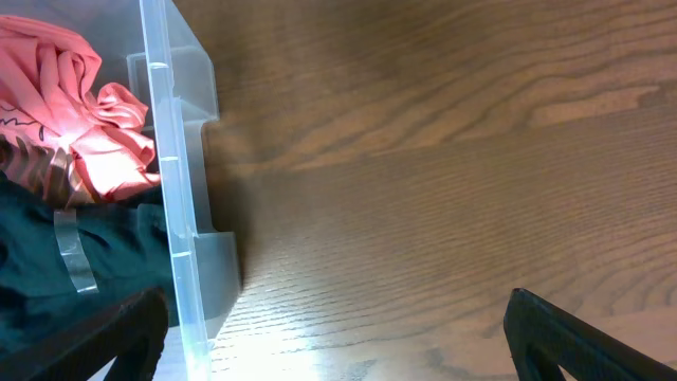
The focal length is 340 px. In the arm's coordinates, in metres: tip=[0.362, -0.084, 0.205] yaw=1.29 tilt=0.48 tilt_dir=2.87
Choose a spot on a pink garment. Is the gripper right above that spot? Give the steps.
Pink garment: pixel (76, 149)
Going straight down, the gripper lands at: (338, 241)
Offset right in the picture ≈ -0.197 m
Offset up in the picture ≈ 0.072 m
Picture right, in the arm's axes = (cos(yaw), sin(yaw)) = (cos(1.29), sin(1.29)) = (0.277, 0.961)
Picture up, in the arm's axes = (-sin(yaw), cos(yaw)) = (-0.961, 0.277)
Move = offset right × picture right + offset up × picture up = -0.197 × (0.277, 0.961) + 0.072 × (-0.961, 0.277) = (-0.124, -0.169) m
Goal = tip + move = (0.362, -0.084) + (-0.124, -0.169) = (0.238, -0.253) m
Distance to move = √((-0.124)² + (-0.169)²) = 0.210 m
Lined up (within 0.02 m)? 0.210 ≥ 0.02, so no
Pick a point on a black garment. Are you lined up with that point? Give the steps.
Black garment: pixel (121, 229)
Going straight down, the gripper lands at: (338, 241)
Offset right in the picture ≈ -0.149 m
Offset up in the picture ≈ 0.015 m
Picture right, in the arm's axes = (cos(yaw), sin(yaw)) = (cos(1.29), sin(1.29)) = (0.277, 0.961)
Picture up, in the arm's axes = (-sin(yaw), cos(yaw)) = (-0.961, 0.277)
Move = offset right × picture right + offset up × picture up = -0.149 × (0.277, 0.961) + 0.015 × (-0.961, 0.277) = (-0.056, -0.139) m
Goal = tip + move = (0.362, -0.084) + (-0.056, -0.139) = (0.306, -0.223) m
Distance to move = √((-0.056)² + (-0.139)²) = 0.150 m
Lined up (within 0.02 m)? 0.150 ≥ 0.02, so no
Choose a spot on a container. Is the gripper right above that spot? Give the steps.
Container: pixel (153, 28)
Going straight down, the gripper lands at: (338, 241)
Offset right in the picture ≈ -0.103 m
Offset up in the picture ≈ 0.130 m
Picture right, in the arm's axes = (cos(yaw), sin(yaw)) = (cos(1.29), sin(1.29)) = (0.277, 0.961)
Picture up, in the arm's axes = (-sin(yaw), cos(yaw)) = (-0.961, 0.277)
Move = offset right × picture right + offset up × picture up = -0.103 × (0.277, 0.961) + 0.130 × (-0.961, 0.277) = (-0.153, -0.063) m
Goal = tip + move = (0.362, -0.084) + (-0.153, -0.063) = (0.209, -0.147) m
Distance to move = √((-0.153)² + (-0.063)²) = 0.165 m
Lined up (within 0.02 m)? 0.165 ≥ 0.02, so no
